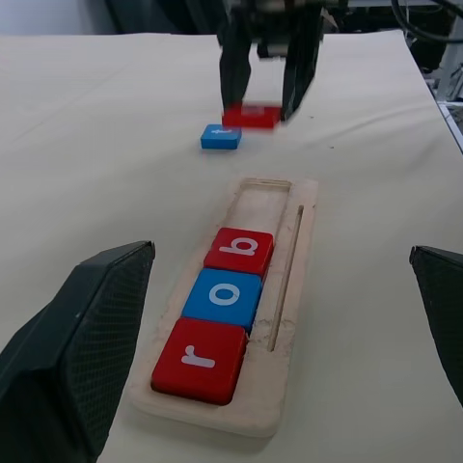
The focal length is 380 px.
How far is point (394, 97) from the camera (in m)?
0.419
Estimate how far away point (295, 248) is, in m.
0.223
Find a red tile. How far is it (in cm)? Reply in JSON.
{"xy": [200, 362], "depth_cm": 15.4}
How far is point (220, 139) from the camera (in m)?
0.328
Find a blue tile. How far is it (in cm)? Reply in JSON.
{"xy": [223, 296], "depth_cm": 18.2}
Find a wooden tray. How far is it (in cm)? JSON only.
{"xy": [277, 207], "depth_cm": 26.0}
